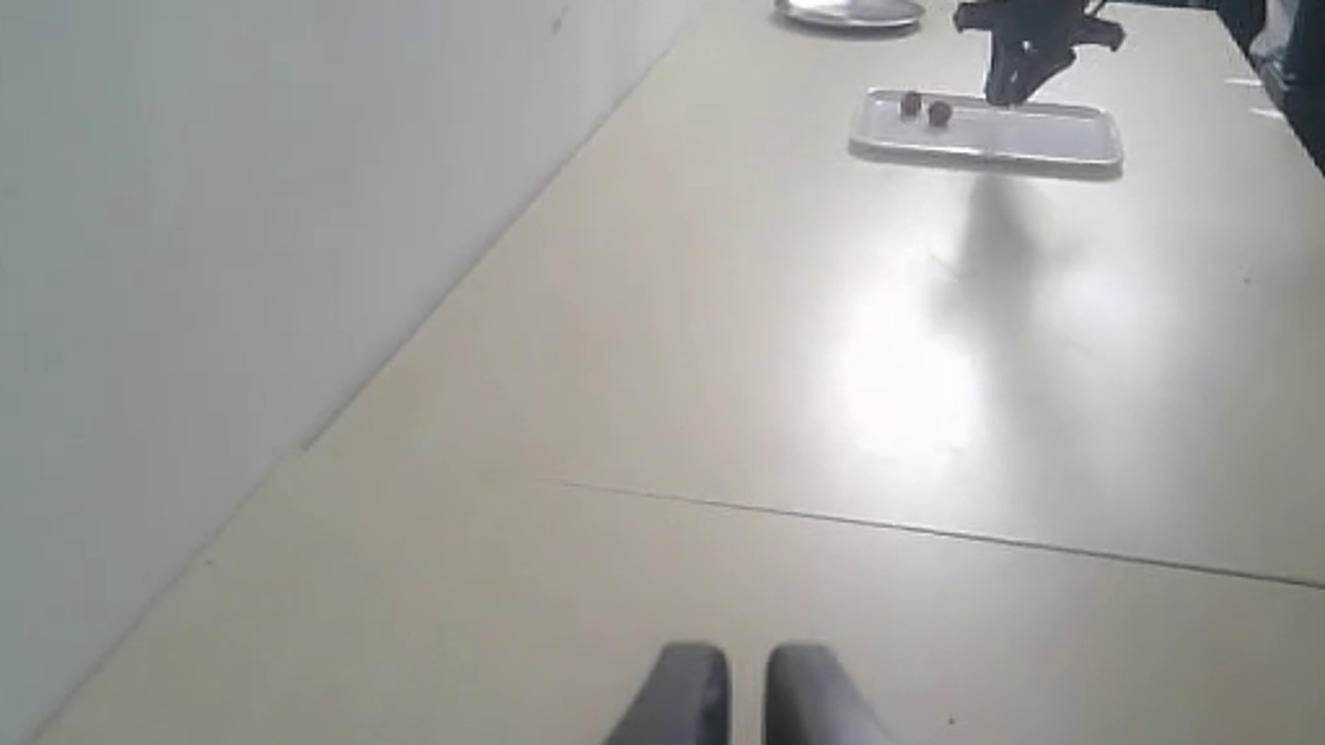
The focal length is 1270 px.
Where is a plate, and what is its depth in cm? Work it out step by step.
Location: (816, 6)
Endpoints: (777, 9), (922, 9)
Size in pixels = 922 - 777 = 145 px
True size ≈ 17.9 cm
Depth = focal length · true size / size in pixels = 1270 · 17.9 / 145 = 156.8 cm
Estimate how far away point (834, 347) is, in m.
0.820
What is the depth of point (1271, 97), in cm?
143.3
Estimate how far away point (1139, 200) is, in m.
1.058
